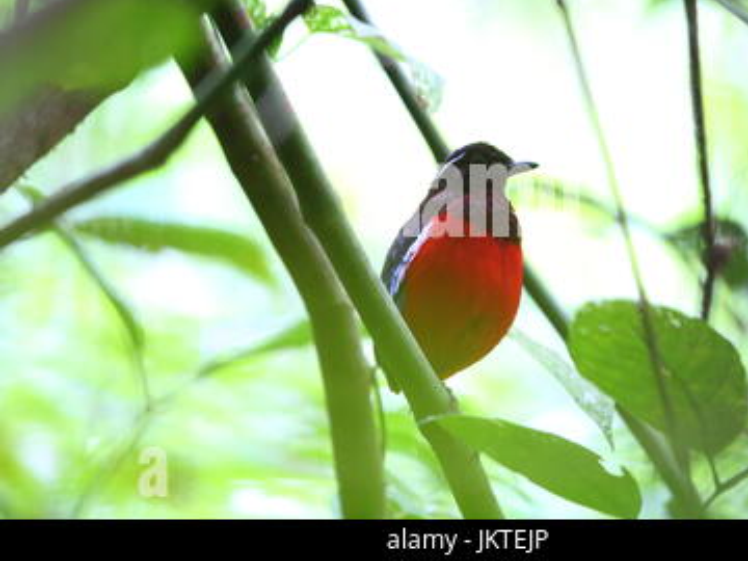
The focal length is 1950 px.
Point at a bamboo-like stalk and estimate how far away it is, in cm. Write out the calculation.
Location: (366, 285)
Opposite edges: (225, 15), (487, 514)
Size in the image = √((487 - 225)² + (514 - 15)²) = 564 px
Real size ≈ 31.6 cm
Distance = focal length × real size / size in the image = 1950 × 31.6 / 564 = 109.3 cm
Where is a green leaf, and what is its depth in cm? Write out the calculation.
Location: (549, 462)
Opposite edges: (433, 418), (638, 503)
Size in the image = √((638 - 433)² + (503 - 418)²) = 222 px
Real size ≈ 12.0 cm
Distance = focal length × real size / size in the image = 1950 × 12.0 / 222 = 105.4 cm
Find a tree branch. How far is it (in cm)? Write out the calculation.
Location: (310, 289)
Opposite edges: (206, 28), (381, 514)
Size in the image = √((381 - 206)² + (514 - 28)²) = 517 px
Real size ≈ 32.6 cm
Distance = focal length × real size / size in the image = 1950 × 32.6 / 517 = 123.0 cm
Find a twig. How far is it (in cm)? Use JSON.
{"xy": [528, 277], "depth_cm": 145.2}
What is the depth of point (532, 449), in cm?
104.1
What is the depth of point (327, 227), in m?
1.101
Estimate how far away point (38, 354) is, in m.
1.600
